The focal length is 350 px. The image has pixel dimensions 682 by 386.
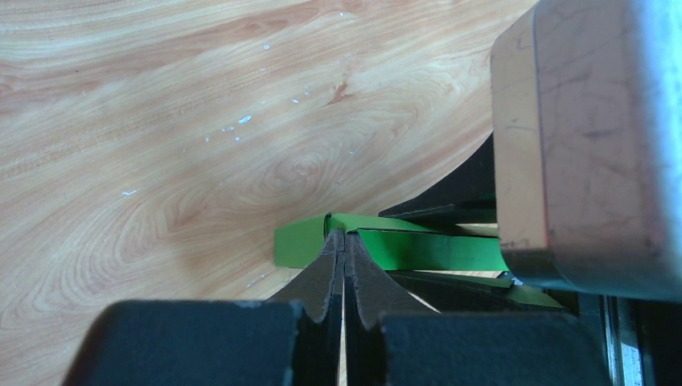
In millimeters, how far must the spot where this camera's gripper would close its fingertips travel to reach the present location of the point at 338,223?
7

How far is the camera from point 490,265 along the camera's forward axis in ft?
0.599

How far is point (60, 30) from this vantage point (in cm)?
18.2

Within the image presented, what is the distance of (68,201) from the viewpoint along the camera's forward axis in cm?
17.8

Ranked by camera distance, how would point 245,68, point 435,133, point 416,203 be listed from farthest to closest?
point 435,133, point 245,68, point 416,203

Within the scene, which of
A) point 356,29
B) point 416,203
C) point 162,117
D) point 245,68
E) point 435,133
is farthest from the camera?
point 435,133

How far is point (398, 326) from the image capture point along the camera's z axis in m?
0.034

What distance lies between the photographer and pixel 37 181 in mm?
172

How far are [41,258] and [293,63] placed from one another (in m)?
0.182

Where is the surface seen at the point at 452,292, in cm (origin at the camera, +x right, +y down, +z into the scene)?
(4.2, 3.8, 13.8)

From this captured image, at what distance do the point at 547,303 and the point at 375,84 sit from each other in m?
0.203

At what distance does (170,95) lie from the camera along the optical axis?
0.204 metres

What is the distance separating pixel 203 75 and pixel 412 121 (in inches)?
6.29

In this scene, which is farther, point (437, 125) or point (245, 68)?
point (437, 125)

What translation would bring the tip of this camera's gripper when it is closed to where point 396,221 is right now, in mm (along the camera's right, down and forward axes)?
(25, -5, 22)

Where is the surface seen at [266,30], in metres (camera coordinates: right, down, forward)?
(-0.055, -0.113, 0.235)

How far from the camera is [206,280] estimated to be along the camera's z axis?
20.4 cm

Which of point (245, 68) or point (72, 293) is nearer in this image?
point (72, 293)

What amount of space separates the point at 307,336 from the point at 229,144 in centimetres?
19.5

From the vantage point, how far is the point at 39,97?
176 millimetres

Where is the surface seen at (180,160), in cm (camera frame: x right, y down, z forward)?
(-9.8, -2.1, 20.3)

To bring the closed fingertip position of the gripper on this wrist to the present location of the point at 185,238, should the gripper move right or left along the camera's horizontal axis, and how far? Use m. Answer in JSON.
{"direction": "left", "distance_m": 0.093}

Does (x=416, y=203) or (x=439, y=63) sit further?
(x=439, y=63)

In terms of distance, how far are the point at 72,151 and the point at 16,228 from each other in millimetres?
45

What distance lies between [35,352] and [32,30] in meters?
0.161

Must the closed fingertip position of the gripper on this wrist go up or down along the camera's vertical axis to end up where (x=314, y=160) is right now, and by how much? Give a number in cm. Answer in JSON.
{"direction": "up", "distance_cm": 4.2}

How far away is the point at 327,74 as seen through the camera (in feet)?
0.830
